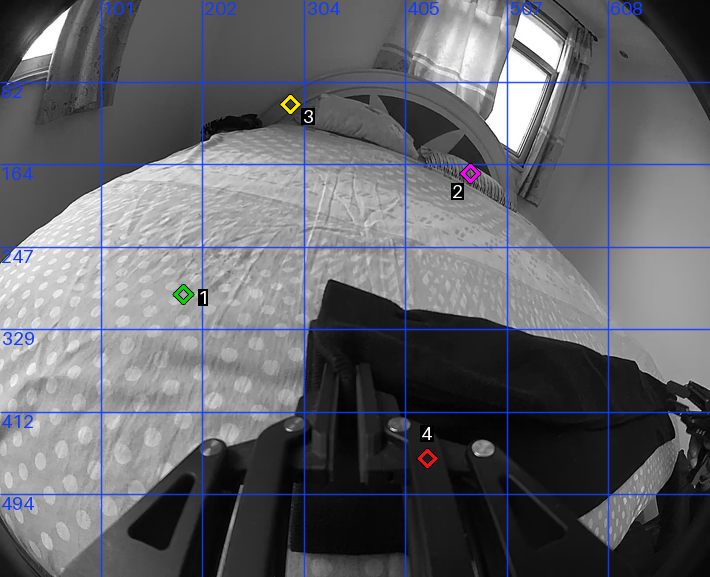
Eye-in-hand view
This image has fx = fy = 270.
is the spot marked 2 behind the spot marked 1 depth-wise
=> yes
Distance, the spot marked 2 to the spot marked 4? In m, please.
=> 1.69
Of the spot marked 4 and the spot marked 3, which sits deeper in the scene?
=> spot marked 3
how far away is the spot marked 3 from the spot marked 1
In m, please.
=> 1.76
